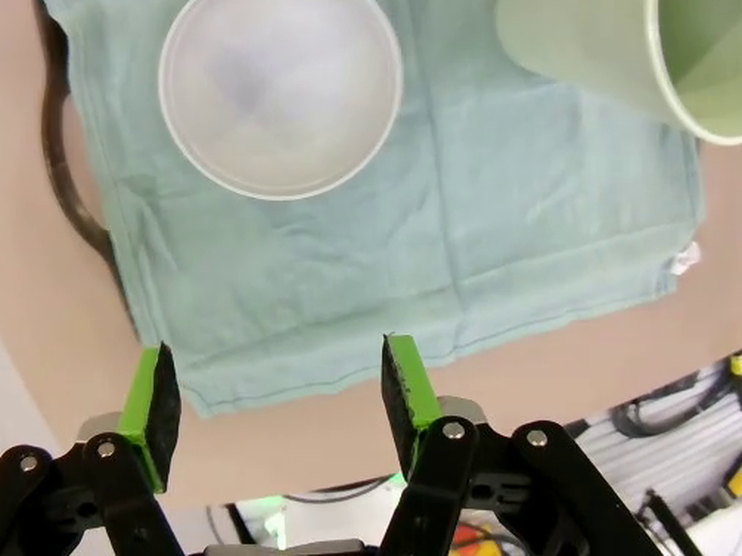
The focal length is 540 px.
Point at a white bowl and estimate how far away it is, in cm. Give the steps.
Position in the image: (282, 80)
Edges: (158, 80), (401, 80)
Apparent size = 401 − 158 = 243 px
True size ≈ 11.9 cm
Depth = focal length × true size ÷ apparent size = 540 × 11.9 ÷ 243 = 26.4 cm
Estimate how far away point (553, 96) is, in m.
0.31
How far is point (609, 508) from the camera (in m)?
0.08
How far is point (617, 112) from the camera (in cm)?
31.2
